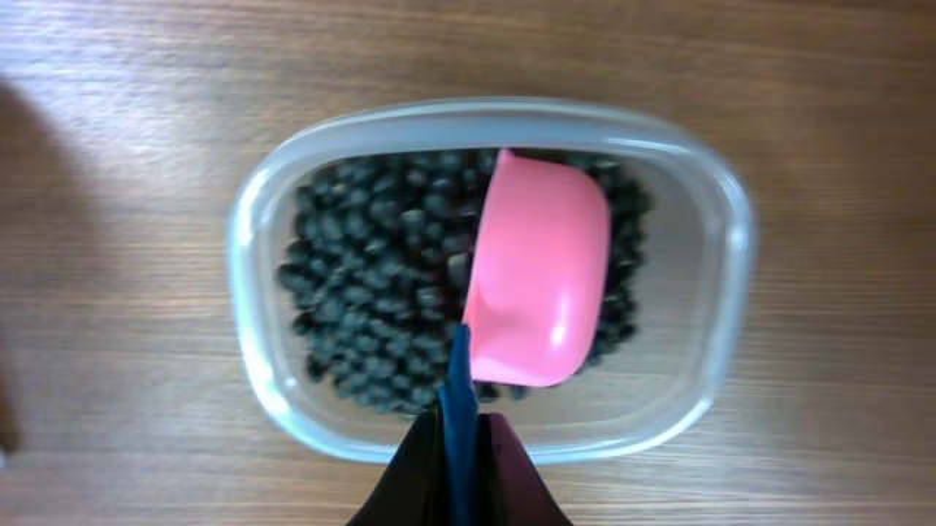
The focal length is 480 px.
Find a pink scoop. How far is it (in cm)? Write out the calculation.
Pixel: (541, 250)
Opposite edges: (518, 385), (558, 165)
Span in pixels = √((558 - 518)² + (385 - 165)²) = 224 px
True span ≈ 7.0 cm
Distance = focal length · true span / span in pixels = 480 · 7.0 / 224 = 15.0 cm
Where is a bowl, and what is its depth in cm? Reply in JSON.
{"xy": [625, 406], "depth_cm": 25.0}
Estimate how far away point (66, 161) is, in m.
0.20
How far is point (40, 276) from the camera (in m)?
0.22
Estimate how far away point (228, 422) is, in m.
0.25
